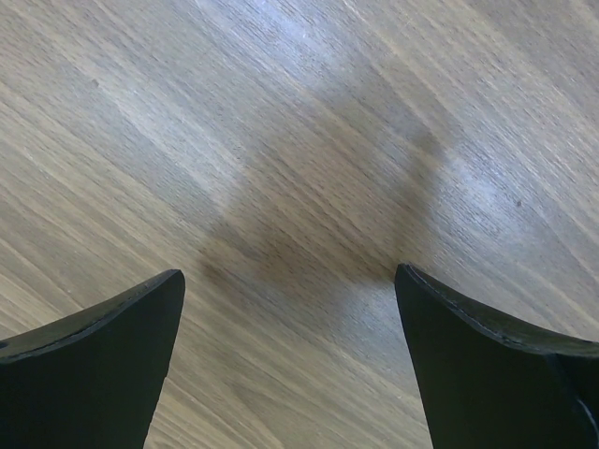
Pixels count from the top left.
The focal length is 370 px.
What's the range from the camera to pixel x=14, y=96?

15.0 cm

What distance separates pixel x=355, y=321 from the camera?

16.2 cm

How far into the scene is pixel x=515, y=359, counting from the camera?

6.6 cm

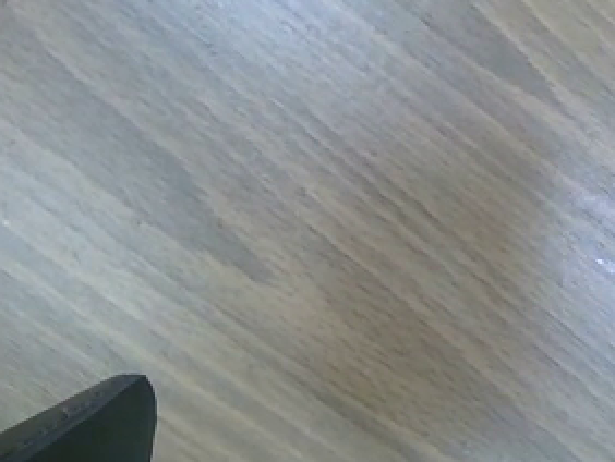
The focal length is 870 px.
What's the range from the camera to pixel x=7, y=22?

22.4 cm

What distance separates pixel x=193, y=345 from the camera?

22.8 cm

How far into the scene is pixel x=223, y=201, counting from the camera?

22.3 cm

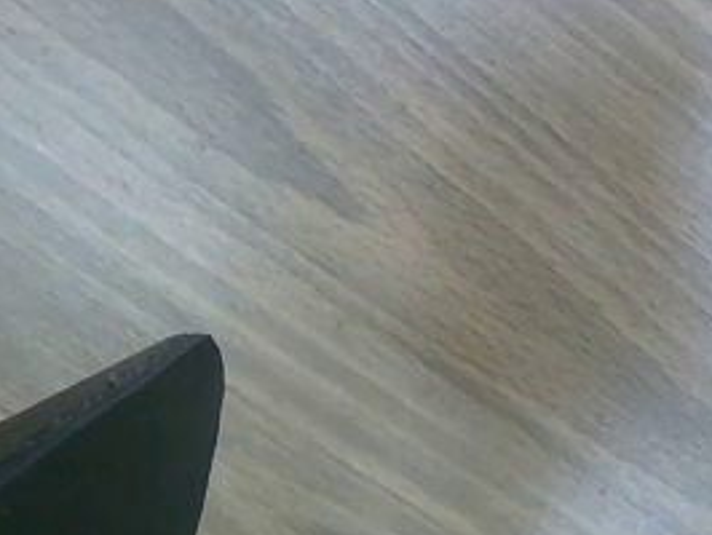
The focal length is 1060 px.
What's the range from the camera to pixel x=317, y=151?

22.3 cm

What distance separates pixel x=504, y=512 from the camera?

23.3 cm

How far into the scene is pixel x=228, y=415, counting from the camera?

23.9 cm

